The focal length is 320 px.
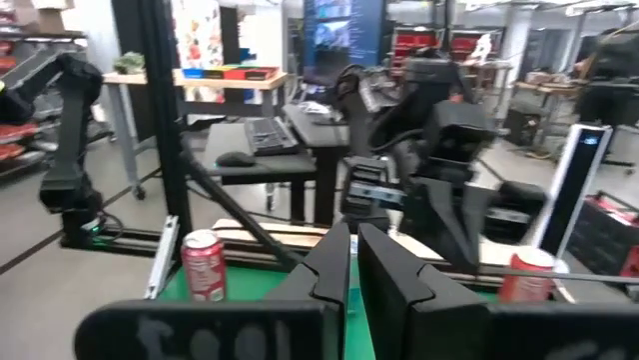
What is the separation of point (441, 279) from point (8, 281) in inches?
96.53

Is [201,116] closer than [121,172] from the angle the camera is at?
No

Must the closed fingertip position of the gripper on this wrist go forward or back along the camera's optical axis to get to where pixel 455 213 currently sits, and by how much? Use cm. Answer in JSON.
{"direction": "forward", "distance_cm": 17.4}

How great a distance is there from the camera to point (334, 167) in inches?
41.99

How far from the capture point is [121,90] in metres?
2.58

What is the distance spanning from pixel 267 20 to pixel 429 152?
4.11 metres

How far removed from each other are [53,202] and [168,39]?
0.42 metres

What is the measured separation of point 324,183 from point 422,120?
755mm

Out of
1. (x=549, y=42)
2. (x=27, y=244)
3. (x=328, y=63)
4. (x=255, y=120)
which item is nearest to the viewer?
(x=328, y=63)

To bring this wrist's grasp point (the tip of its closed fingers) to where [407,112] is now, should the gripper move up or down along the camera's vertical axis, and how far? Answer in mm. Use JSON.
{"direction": "up", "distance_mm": 97}

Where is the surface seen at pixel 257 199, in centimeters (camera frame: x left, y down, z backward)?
(55.9, 13.5, -271.7)

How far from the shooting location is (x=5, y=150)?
277.7 cm

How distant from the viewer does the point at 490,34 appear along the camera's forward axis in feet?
16.00

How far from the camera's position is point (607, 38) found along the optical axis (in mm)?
4317

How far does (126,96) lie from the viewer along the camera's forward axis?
9.146 feet

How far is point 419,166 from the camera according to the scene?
1.033ft

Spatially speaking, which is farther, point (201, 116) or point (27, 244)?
point (201, 116)

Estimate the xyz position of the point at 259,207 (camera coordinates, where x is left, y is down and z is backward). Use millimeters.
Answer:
(517, 193, -2590)

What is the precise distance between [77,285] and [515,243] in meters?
2.13

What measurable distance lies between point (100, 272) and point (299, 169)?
5.010ft

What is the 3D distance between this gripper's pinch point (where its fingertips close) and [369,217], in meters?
0.21

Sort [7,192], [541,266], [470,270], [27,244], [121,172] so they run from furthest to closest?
[121,172] > [7,192] > [27,244] > [541,266] > [470,270]

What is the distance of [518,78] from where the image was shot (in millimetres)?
5021

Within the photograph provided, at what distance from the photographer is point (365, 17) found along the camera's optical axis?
1005 mm

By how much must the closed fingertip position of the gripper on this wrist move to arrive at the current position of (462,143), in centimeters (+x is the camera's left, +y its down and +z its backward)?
(-11.4, -5.4, -18.1)

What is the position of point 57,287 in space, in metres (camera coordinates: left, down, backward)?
(1.420, 0.554, -1.706)

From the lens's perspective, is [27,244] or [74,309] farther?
[27,244]
